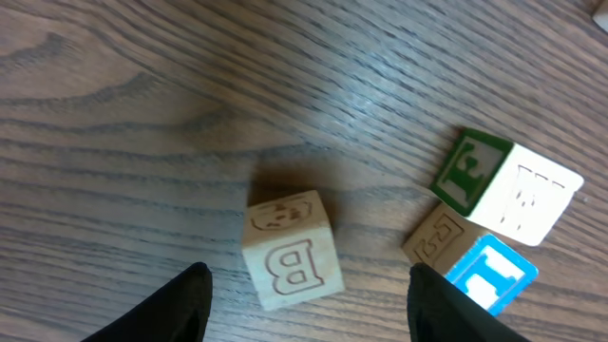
Q: If the small pale block at pixel (450,243) were nudged slightly to the right in the image, would the gap between it and the lettered block at pixel (290,256) in the photo shrink?
1) no
2) yes
A: 1
Q: Is the small pale block at pixel (450,243) less or more of a hazard to an arm working on the left side of the view than to one on the right?
1) more
2) less
A: 2
